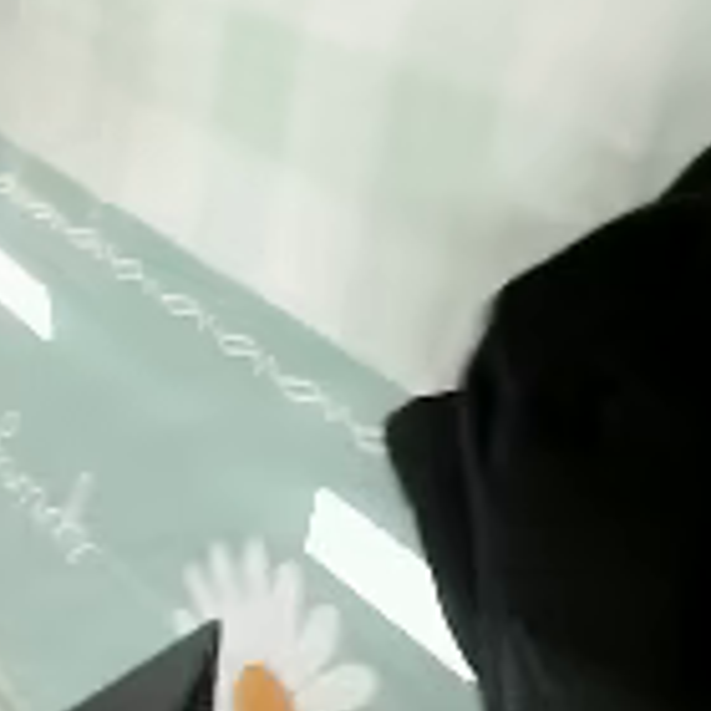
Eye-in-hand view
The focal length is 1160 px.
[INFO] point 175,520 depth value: 17.1 inches
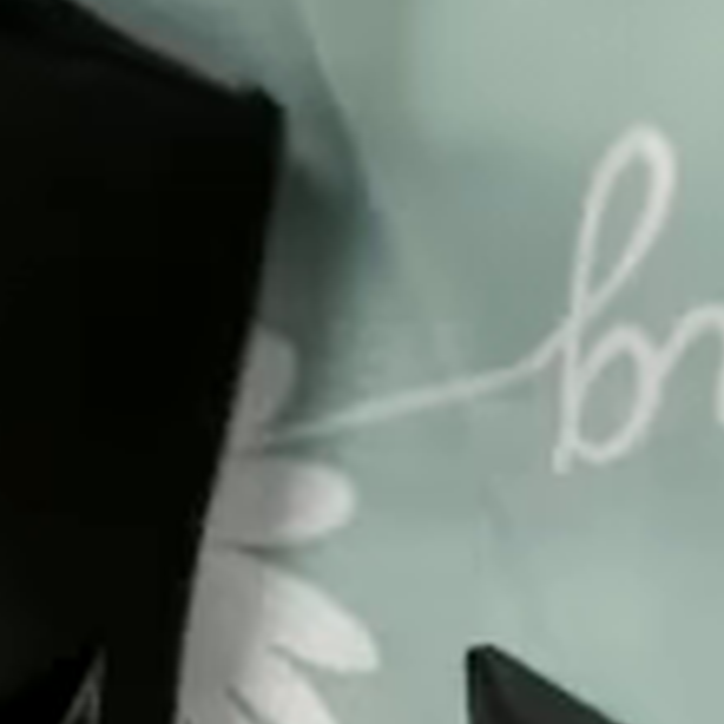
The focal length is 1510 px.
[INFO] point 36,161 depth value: 8.8 inches
